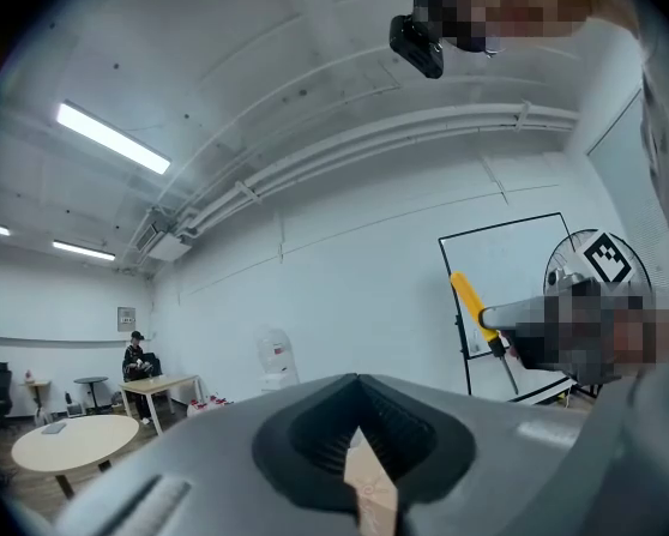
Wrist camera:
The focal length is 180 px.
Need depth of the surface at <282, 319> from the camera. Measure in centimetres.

186.0 centimetres.

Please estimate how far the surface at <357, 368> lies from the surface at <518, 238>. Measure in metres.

1.688 metres.

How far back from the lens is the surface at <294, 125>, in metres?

1.604 metres.

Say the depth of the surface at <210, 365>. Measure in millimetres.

2191 millimetres.

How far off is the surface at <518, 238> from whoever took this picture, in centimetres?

91.7 centimetres.

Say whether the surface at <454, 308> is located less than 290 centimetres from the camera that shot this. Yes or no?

Yes.

